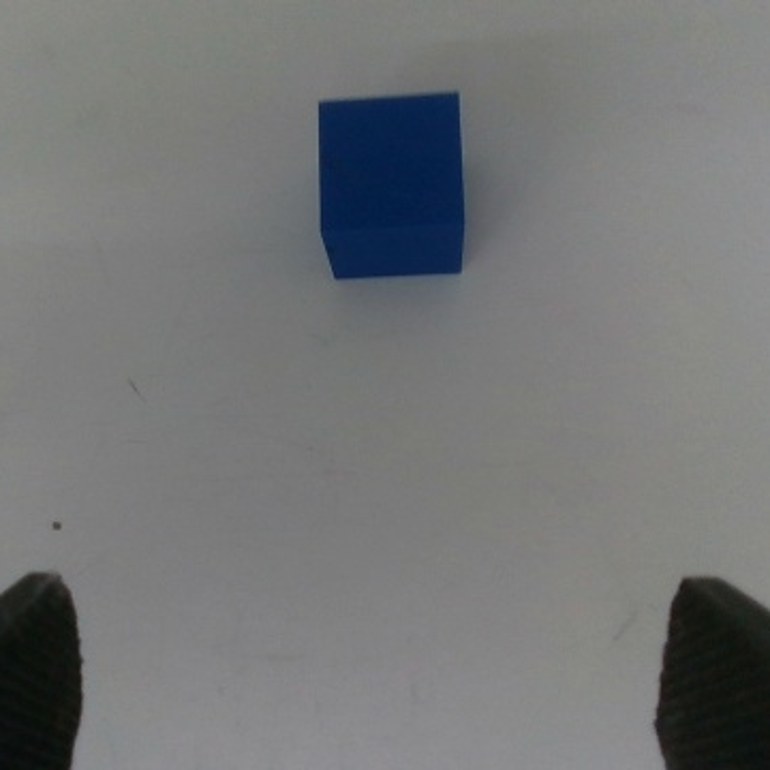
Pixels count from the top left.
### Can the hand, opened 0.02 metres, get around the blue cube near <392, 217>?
no

